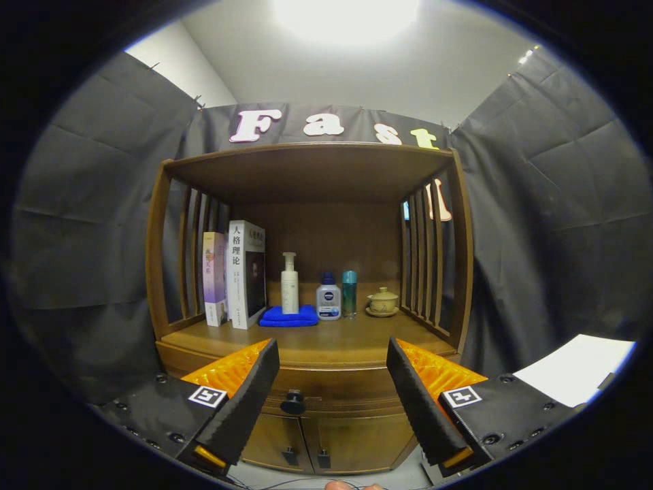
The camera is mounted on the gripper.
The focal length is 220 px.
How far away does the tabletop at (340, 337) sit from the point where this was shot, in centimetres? The camera is 37.5 centimetres from the tabletop at (340, 337).
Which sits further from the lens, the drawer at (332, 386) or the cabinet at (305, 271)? The cabinet sits farther back.
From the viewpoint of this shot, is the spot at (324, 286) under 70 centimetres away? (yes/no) yes
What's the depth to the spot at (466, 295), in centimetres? It's about 27.9 centimetres away.
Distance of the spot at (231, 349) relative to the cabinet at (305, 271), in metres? Looks like 0.347 metres.
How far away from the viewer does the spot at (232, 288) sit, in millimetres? Depth: 410 millimetres.
